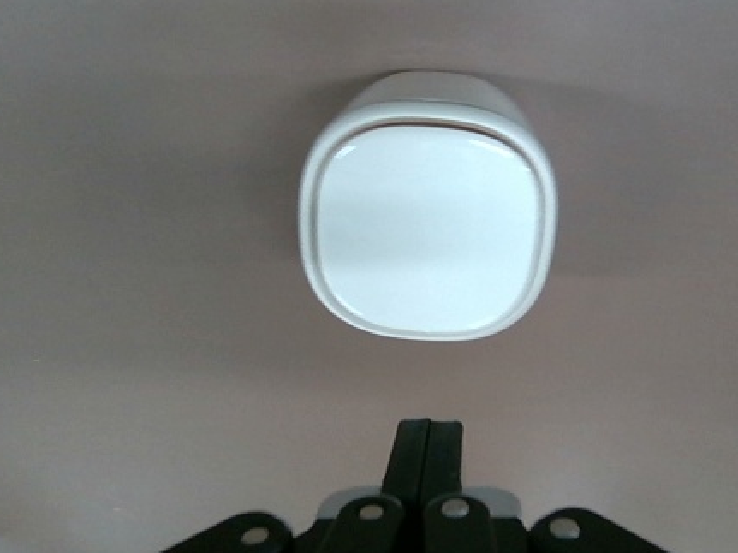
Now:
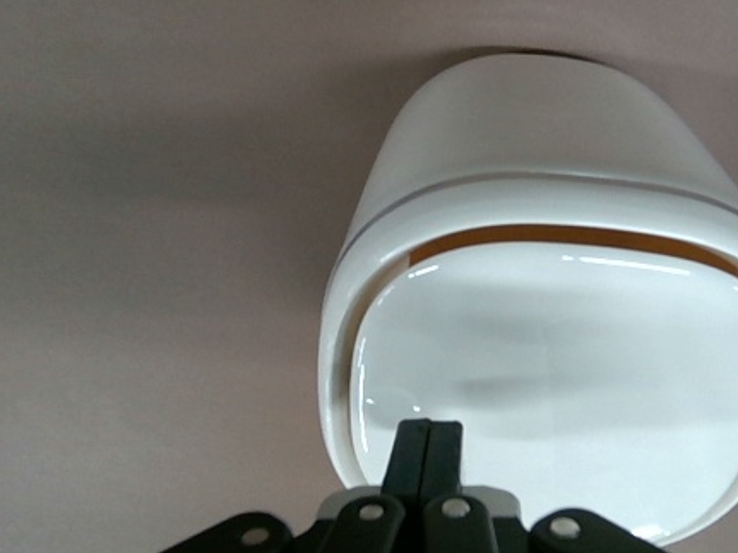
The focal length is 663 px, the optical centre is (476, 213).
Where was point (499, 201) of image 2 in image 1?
[389, 112]
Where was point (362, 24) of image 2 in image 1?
[325, 59]
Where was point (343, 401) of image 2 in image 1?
[315, 232]
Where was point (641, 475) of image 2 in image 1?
[482, 275]
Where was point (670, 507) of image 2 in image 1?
[503, 299]
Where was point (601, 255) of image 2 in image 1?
[439, 135]
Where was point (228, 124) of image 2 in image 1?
[242, 127]
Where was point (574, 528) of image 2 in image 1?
on the gripper
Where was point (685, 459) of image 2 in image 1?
[504, 262]
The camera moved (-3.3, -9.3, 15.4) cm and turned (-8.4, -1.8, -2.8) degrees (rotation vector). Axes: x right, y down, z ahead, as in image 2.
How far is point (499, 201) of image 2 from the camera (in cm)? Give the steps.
Same point in image 1: (389, 112)
Lens distortion: small
Without the rotation = (389, 112) rotated by (8.4, 1.8, 2.8) degrees = (415, 6)
Shift in y = 6 - 201 = -195 px
Pixels from centre = 6 - 213 = -207 px
Depth = (focal length * move down - pixels from centre * move ahead) / shift = (663 * (-9.3) - (-207) * 15.4) / (-195) = (-6165.9 - (-3187.8)) / (-195) = -2978.1 / (-195) = 15.3 cm
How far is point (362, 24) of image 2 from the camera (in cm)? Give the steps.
Same point in image 1: (325, 59)
Lens distortion: small
Without the rotation = (325, 59) rotated by (8.4, 1.8, 2.8) degrees = (351, -54)
Shift in y = -54 - 24 = -78 px
Pixels from centre = -54 - 213 = -267 px
Depth = (focal length * move down - pixels from centre * move ahead) / shift = (663 * (-9.3) - (-267) * 15.4) / (-78) = (-6165.9 - (-4111.8)) / (-78) = -2054.1 / (-78) = 26.3 cm
